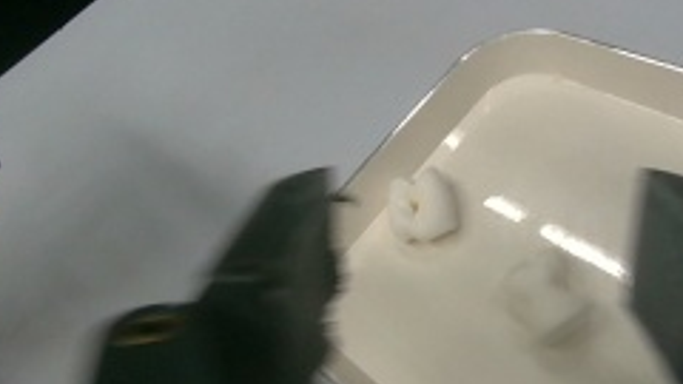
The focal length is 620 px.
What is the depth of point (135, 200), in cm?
29.4
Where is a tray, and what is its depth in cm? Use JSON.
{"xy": [556, 112], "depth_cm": 23.6}
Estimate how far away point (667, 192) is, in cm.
9.5
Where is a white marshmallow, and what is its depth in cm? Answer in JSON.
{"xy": [422, 203], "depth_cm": 21.9}
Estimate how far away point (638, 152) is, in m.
0.21
